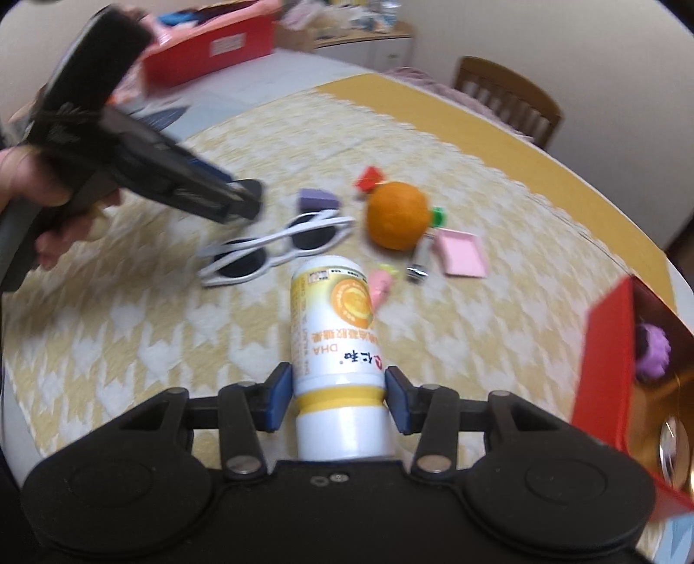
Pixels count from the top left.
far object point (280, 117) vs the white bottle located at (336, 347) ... point (280, 117)
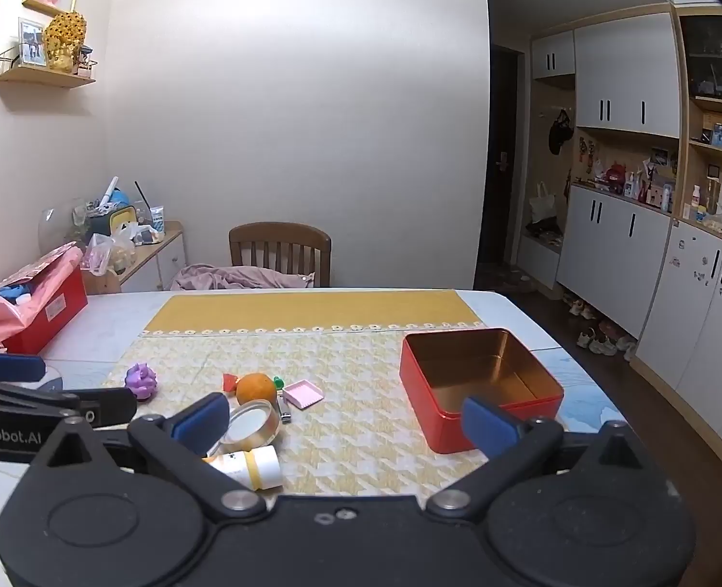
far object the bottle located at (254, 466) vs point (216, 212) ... point (216, 212)
